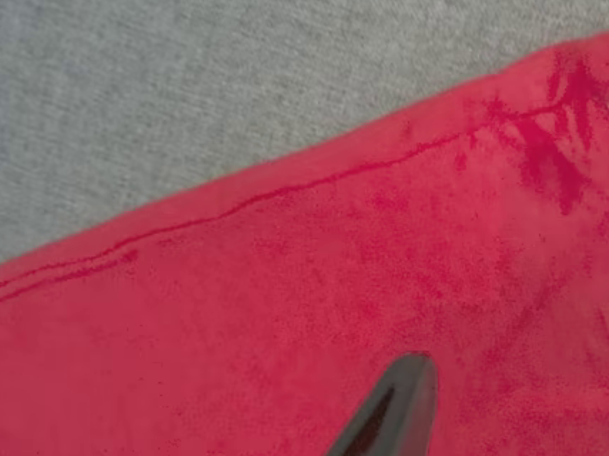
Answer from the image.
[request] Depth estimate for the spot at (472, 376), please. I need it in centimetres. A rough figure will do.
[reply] roughly 15 centimetres
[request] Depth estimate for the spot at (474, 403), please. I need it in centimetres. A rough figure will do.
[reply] roughly 15 centimetres
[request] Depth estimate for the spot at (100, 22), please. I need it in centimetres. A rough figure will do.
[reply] roughly 19 centimetres
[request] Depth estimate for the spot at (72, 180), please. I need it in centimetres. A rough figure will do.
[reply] roughly 19 centimetres
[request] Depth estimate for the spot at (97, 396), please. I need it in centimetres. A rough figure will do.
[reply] roughly 19 centimetres
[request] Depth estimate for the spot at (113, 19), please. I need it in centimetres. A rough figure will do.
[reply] roughly 19 centimetres
